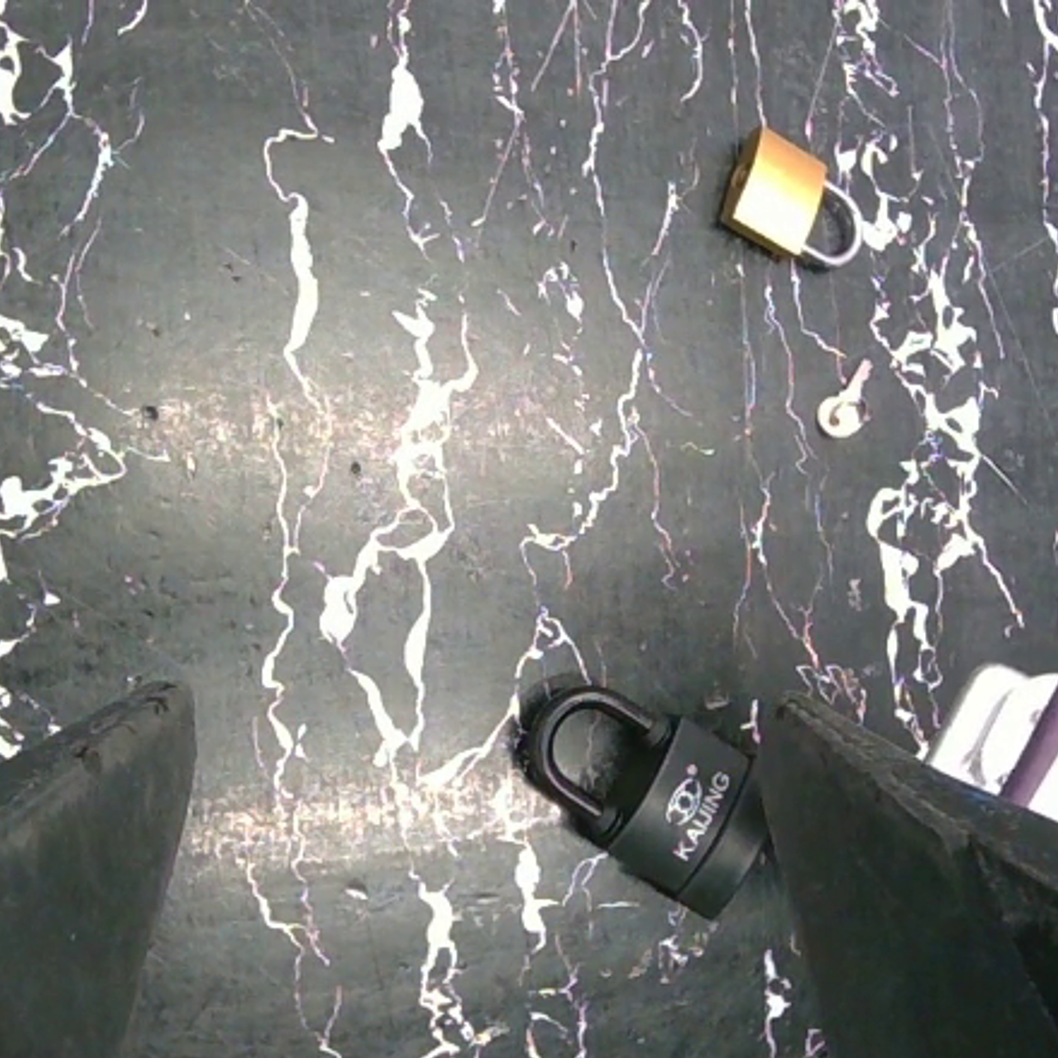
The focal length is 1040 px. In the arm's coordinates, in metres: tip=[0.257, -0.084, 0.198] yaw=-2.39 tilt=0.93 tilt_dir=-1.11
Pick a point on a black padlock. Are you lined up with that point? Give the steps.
Black padlock: at (660, 801)
Where the gripper would land, going straight down: (267, 645)
Offset right in the picture ≈ 0.123 m
Offset up in the picture ≈ -0.052 m
Picture right, in the arm's axes = (cos(yaw), sin(yaw)) = (cos(-2.39), sin(-2.39)) = (-0.731, -0.683)
Picture up, in the arm's axes = (-sin(yaw), cos(yaw)) = (0.683, -0.731)
Move = offset right · picture right + offset up · picture up = 0.123 · (-0.731, -0.683) + (-0.052) · (0.683, -0.731) = (-0.125, -0.046) m
Goal = tip + move = (0.257, -0.084) + (-0.125, -0.046) = (0.132, -0.130) m
Length of the move = √((-0.125)² + (-0.046)²) = 0.133 m
Lined up (within 0.02 m)? 0.133 ≥ 0.02, so no
